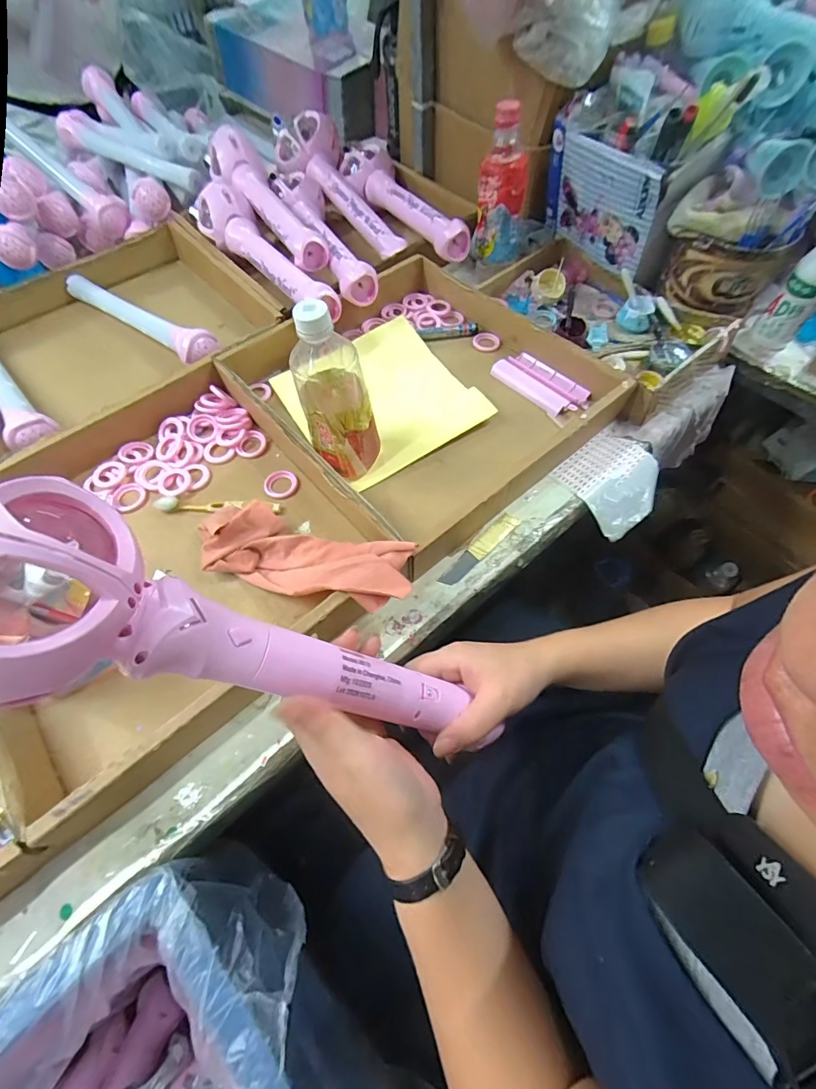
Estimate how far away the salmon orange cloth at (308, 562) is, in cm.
42.7
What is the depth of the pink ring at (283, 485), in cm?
50.5
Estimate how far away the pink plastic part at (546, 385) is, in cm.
57.5
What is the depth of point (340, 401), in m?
0.412
